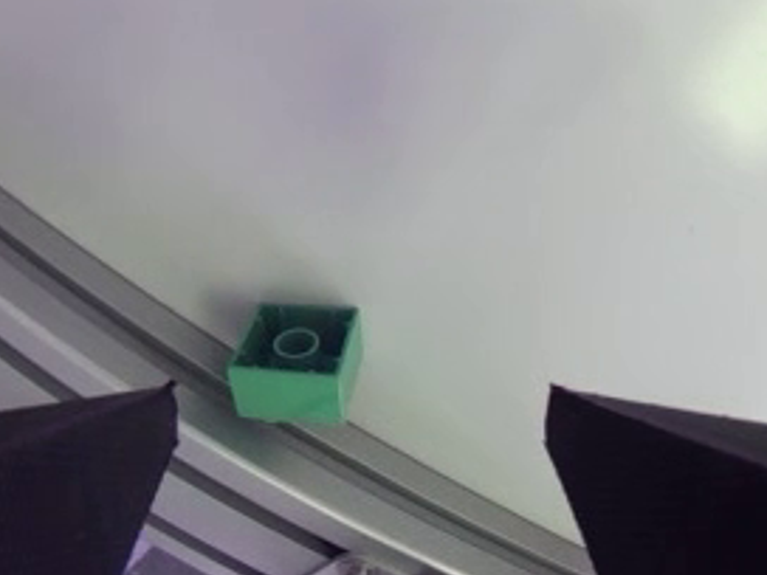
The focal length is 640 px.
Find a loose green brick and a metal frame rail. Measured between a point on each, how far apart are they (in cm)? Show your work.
Loose green brick: at (297, 362), depth ≈ 17.5 cm
Metal frame rail: at (57, 373), depth ≈ 17.1 cm
Gap across the image ≈ 7.2 cm
Depth gap = 17.5 − 17.1 = 0.4 cm
Total distance = √(gap across the image² + depth gap²) = √(7.2² + 0.4²) = 7.2 cm
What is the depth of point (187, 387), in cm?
18.7
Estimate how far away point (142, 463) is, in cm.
9.1
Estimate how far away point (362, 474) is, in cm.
20.6
